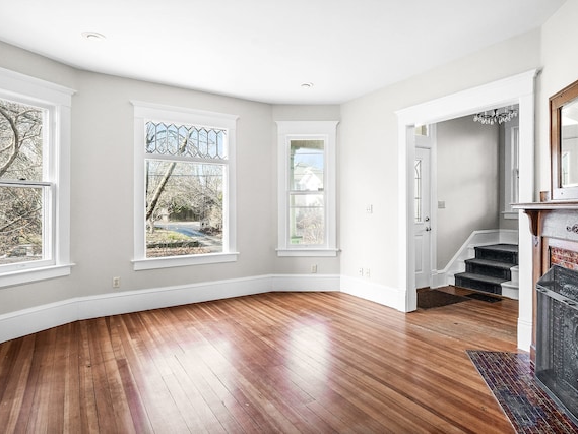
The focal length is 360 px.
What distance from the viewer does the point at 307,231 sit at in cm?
553

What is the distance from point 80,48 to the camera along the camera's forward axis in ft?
11.7

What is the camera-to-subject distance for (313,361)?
2983 mm

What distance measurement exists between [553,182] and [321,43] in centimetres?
232

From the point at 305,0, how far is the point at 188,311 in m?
3.57

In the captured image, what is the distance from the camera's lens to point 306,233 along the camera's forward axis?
5522mm

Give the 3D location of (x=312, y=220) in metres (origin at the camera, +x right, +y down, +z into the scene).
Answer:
(0.36, 0.05, 5.52)

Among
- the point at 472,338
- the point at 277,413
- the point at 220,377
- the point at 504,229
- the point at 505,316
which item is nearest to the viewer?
the point at 277,413

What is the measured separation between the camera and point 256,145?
5384mm

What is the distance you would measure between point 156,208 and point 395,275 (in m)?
3.15

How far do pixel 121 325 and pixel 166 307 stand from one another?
30.0 inches

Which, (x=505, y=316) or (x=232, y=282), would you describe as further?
(x=232, y=282)

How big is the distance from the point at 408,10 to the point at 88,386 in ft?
12.1

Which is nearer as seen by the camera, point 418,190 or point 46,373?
point 46,373

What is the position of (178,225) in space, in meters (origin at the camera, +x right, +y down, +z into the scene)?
(-1.46, 0.11, 4.85)

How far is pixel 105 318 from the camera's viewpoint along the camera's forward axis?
167 inches

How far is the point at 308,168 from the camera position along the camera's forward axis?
5509 mm

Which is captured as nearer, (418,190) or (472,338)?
(472,338)

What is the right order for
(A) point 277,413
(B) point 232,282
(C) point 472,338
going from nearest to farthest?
(A) point 277,413 < (C) point 472,338 < (B) point 232,282

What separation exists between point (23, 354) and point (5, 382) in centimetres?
56

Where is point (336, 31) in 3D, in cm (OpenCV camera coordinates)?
(42, -163, 317)

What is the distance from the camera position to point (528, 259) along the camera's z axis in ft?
10.3

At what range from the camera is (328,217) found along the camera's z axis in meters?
5.46
